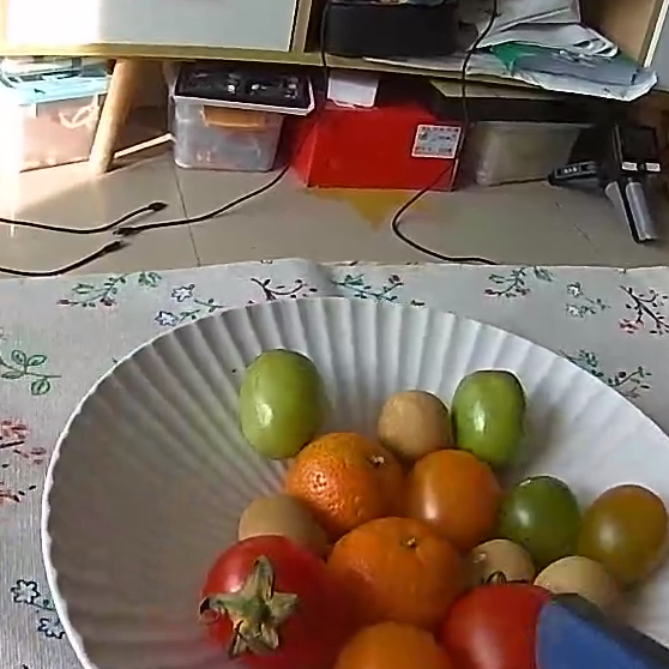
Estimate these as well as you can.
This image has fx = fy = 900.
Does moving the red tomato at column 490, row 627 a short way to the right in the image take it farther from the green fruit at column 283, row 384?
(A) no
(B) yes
(B) yes
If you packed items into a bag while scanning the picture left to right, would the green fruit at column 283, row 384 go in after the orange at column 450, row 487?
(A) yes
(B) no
(B) no
